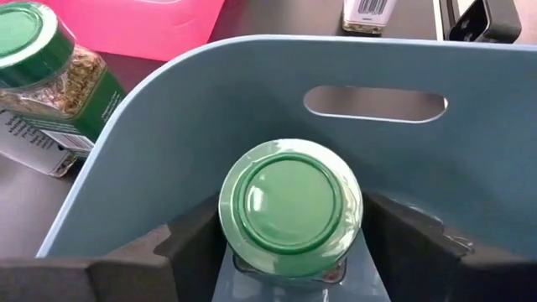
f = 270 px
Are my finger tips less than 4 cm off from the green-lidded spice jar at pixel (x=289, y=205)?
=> yes
